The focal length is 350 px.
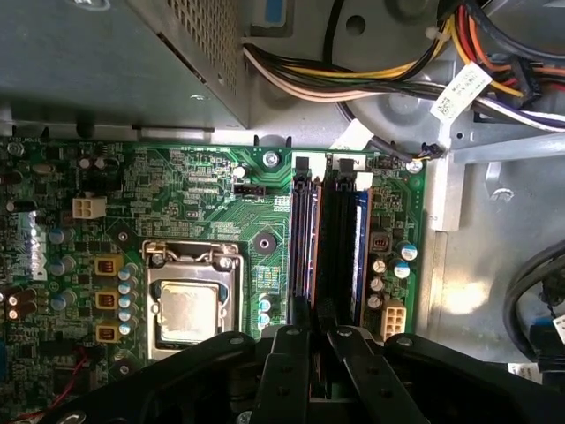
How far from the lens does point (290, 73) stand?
0.164 metres

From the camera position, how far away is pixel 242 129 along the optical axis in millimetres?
181

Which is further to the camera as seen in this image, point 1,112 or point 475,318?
point 475,318

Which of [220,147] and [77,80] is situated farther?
[220,147]

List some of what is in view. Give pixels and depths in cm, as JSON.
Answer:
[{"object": "silver chip", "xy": [187, 311], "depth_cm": 18.2}]

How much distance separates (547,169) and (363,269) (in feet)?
0.403

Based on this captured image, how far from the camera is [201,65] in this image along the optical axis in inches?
3.52

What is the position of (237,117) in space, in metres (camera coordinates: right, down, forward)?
(-0.020, -0.043, 0.152)

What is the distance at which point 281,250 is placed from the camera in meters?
0.182

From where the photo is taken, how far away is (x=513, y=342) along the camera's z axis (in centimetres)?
19.3

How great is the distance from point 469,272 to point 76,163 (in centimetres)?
22.3

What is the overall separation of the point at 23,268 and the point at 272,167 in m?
0.146

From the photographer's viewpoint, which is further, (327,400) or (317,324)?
(317,324)

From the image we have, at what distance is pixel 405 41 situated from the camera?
0.586 ft

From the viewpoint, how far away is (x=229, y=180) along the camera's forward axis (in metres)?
0.179

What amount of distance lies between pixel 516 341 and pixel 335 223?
0.413 feet

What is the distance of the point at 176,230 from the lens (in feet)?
0.597

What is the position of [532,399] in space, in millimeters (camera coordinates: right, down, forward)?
(56, 41, 77)
